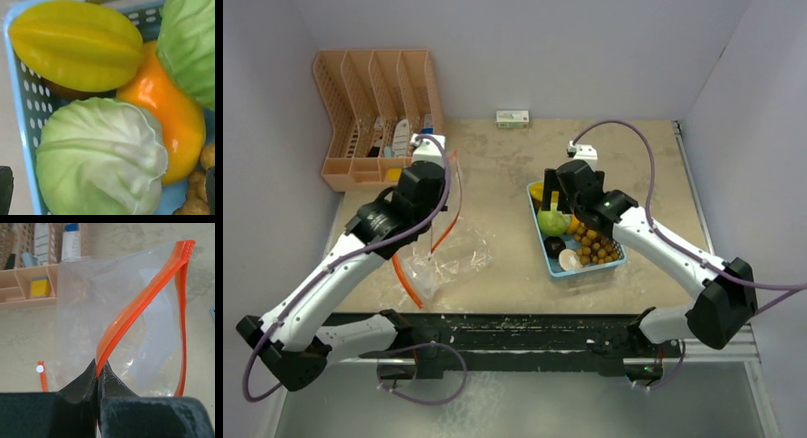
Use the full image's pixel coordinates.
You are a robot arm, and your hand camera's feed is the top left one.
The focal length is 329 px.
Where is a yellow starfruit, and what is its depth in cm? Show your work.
Pixel: (76, 43)
Endpoints: (14, 21), (139, 67)
Apparent size = sqrt((139 - 14)**2 + (67 - 21)**2) = 133 px
Real size ~ 9.4 cm
Depth = focal length * real size / apparent size = 329 * 9.4 / 133 = 23.3 cm
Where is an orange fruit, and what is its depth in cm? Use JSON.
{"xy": [173, 113], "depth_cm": 25.2}
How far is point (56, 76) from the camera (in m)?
0.24
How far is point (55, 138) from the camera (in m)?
0.21
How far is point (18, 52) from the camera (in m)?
0.23
